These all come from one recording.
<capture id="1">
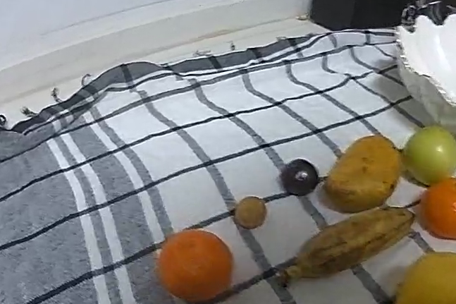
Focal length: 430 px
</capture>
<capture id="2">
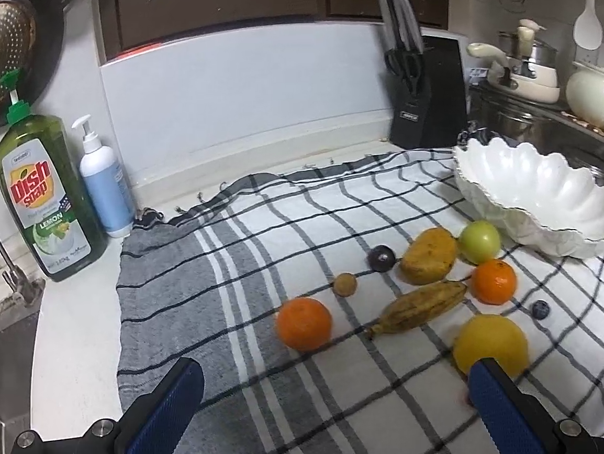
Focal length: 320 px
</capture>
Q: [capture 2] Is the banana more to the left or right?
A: right
